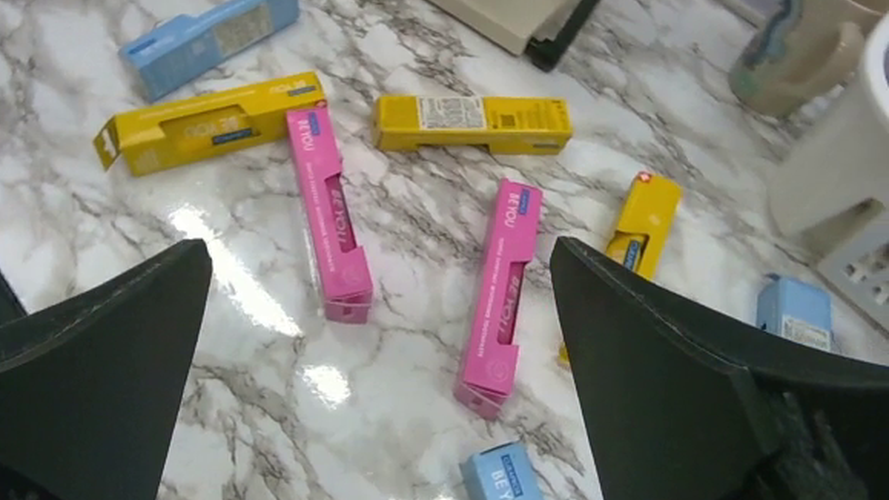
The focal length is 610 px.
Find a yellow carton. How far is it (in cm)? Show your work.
Pixel: (177, 132)
Edges: (97, 152), (322, 96)
Size in pixels = sqrt((322 - 97)^2 + (152 - 96)^2) = 232 px
Physical size: about 17.4 cm
Distance = focal length * physical size / size in pixels = 610 * 17.4 / 232 = 45.8 cm
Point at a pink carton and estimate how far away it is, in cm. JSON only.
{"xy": [484, 385], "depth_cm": 37.4}
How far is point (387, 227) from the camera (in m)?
0.468
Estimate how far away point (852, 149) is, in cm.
41.1
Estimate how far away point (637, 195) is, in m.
0.468
